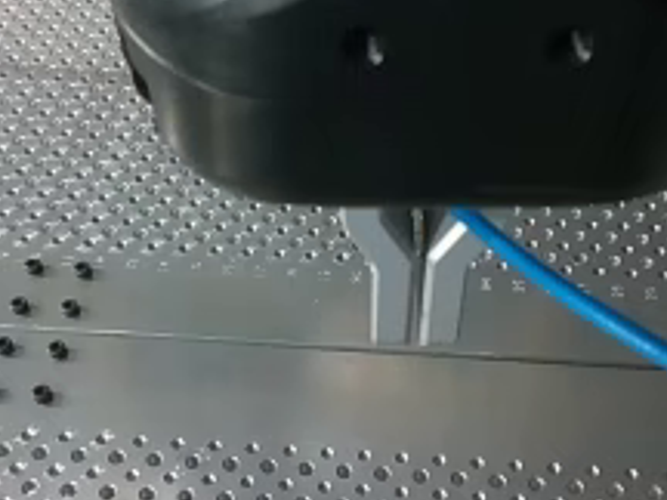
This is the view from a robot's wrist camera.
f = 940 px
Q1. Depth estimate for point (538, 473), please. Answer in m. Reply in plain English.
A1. Point (538, 473) sits 0.488 m from the camera.

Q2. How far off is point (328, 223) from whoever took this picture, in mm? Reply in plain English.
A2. Point (328, 223) lies at roughly 610 mm from the camera.

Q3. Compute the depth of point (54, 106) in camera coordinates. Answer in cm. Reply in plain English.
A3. From the lens, point (54, 106) is about 68.2 cm away.

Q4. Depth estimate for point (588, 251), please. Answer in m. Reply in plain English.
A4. The estimated depth of point (588, 251) from the camera is 0.594 m.

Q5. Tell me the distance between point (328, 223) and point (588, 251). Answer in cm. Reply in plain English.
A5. The 3D distance between point (328, 223) and point (588, 251) comes to 16.7 cm.

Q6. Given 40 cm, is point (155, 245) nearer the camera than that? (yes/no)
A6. No.

